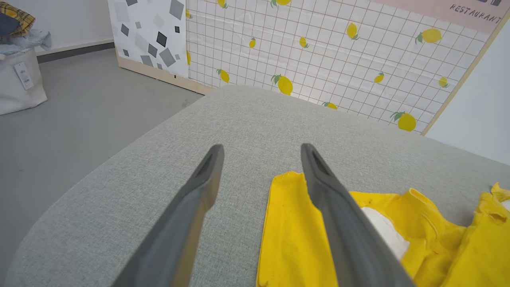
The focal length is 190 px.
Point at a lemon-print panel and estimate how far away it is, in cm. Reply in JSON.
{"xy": [338, 59], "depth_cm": 82.8}
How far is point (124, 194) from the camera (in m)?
0.211
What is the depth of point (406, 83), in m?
0.789
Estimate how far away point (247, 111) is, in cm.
37.5
